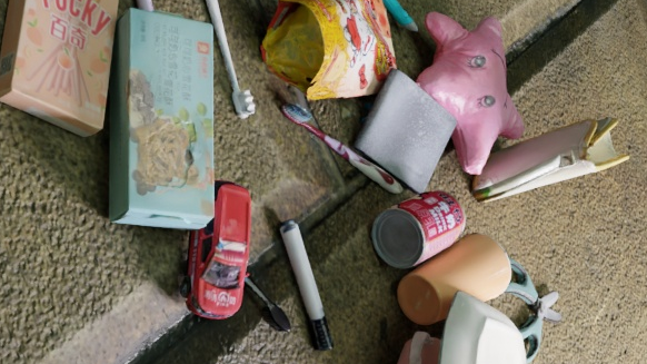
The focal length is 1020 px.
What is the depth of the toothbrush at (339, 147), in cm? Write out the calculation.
Edges: (282, 104), (402, 193)
Real size across the line of sight ≈ 15.5 cm
Apparent size = √((402 - 282)² + (193 - 104)²) = 149 px
Depth = focal length · real size / apparent size = 1020 · 15.5 / 149 = 106.1 cm
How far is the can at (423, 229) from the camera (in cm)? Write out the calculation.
Edges: (374, 251), (461, 207)
Real size across the line of sight ≈ 10.4 cm
Apparent size = √((461 - 374)² + (251 - 207)²) = 97 px
Depth = focal length · real size / apparent size = 1020 · 10.4 / 97 = 109.4 cm
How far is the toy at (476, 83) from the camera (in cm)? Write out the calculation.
Edges: (437, 11), (474, 175)
Real size across the line of sight ≈ 19.7 cm
Apparent size = √((474 - 437)² + (175 - 11)²) = 168 px
Depth = focal length · real size / apparent size = 1020 · 19.7 / 168 = 119.6 cm
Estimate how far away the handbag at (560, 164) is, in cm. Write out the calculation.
Edges: (475, 198), (628, 155)
Real size across the line of sight ≈ 18.8 cm
Apparent size = √((628 - 475)² + (198 - 155)²) = 159 px
Depth = focal length · real size / apparent size = 1020 · 18.8 / 159 = 120.6 cm
